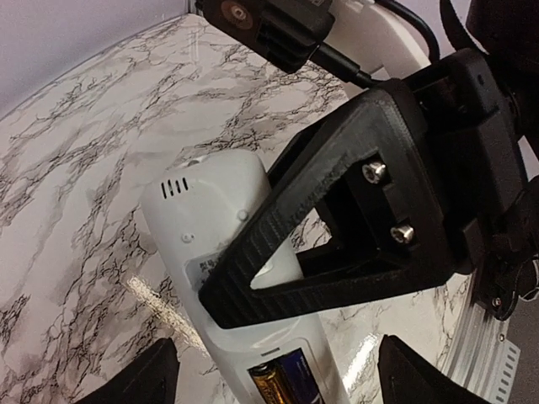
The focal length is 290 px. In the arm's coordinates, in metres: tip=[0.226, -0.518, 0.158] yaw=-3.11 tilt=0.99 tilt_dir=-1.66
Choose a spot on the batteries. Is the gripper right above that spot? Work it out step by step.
Batteries: at (282, 383)
Going straight down, the gripper lands at: (277, 355)
Error right in the picture: about 0.003 m
Error up in the picture: about -0.011 m
Picture right, in the arm's axes = (cos(yaw), sin(yaw)) = (cos(-3.11), sin(-3.11)) = (-1.000, -0.032)
Picture up, in the arm's axes = (-sin(yaw), cos(yaw)) = (0.032, -1.000)
Move = error right * picture right + error up * picture up = 0.003 * (-1.000, -0.032) + (-0.011) * (0.032, -1.000) = (-0.003, 0.011) m
New position = tip + move = (0.226, -0.518) + (-0.003, 0.011) = (0.223, -0.507) m
Distance to move = sqrt((-0.003)^2 + 0.011^2) = 0.011 m
Lined up (within 0.02 m)? 0.011 < 0.02, so yes
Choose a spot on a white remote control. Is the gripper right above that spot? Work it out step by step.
White remote control: at (206, 227)
Going straight down, the gripper lands at: (277, 355)
Error right in the picture: about -0.026 m
Error up in the picture: about 0.036 m
Picture right, in the arm's axes = (cos(yaw), sin(yaw)) = (cos(-3.11), sin(-3.11)) = (-1.000, -0.032)
Picture up, in the arm's axes = (-sin(yaw), cos(yaw)) = (0.032, -1.000)
Move = error right * picture right + error up * picture up = -0.026 * (-1.000, -0.032) + 0.036 * (0.032, -1.000) = (0.027, -0.035) m
New position = tip + move = (0.226, -0.518) + (0.027, -0.035) = (0.253, -0.553) m
Distance to move = sqrt(0.027^2 + (-0.035)^2) = 0.044 m
Lined up (within 0.02 m)? 0.044 >= 0.02, so no
